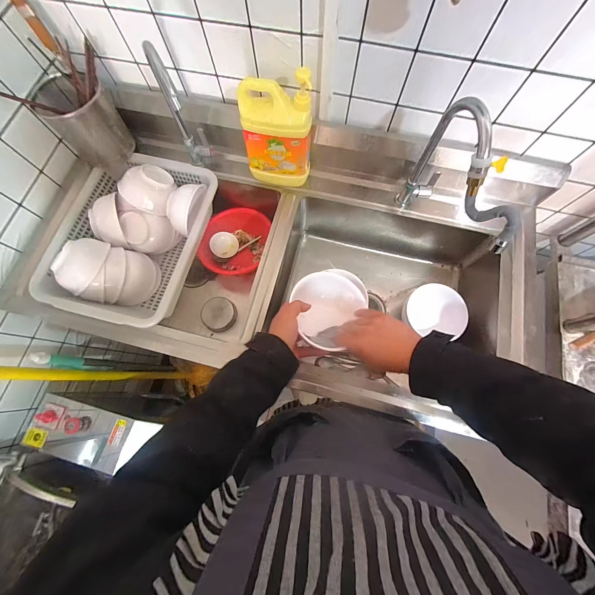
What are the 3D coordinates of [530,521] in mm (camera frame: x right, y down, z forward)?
(583, 561, 683)

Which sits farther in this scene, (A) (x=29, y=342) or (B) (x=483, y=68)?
(A) (x=29, y=342)

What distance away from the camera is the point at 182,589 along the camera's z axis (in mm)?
163

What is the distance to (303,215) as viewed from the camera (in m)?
0.78

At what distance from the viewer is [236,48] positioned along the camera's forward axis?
56.5 cm

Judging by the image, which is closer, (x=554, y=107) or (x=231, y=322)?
(x=554, y=107)

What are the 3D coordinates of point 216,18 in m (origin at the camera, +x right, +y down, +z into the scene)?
(-0.155, -0.533, 0.522)

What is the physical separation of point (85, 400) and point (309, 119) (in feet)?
3.86

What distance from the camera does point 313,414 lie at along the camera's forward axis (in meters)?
0.42

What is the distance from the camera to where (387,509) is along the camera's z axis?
23.0 centimetres

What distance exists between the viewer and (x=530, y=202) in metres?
0.69

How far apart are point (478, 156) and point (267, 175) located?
1.481 feet

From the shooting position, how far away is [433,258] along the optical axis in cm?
83.3

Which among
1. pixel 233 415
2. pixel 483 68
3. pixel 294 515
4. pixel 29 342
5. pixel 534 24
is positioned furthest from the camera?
pixel 29 342

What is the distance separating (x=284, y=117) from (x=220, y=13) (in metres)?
0.22

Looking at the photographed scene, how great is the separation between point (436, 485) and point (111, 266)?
30.44 inches

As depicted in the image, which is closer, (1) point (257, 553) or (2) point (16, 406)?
(1) point (257, 553)

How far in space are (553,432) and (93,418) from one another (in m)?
1.00

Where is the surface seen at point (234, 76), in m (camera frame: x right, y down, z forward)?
(-0.143, -0.502, 0.620)

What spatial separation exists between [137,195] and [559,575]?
3.022 feet

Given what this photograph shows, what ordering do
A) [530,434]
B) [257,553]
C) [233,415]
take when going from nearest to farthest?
[257,553] → [530,434] → [233,415]

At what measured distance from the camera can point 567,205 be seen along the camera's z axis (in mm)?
725

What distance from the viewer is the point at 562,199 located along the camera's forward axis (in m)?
0.72
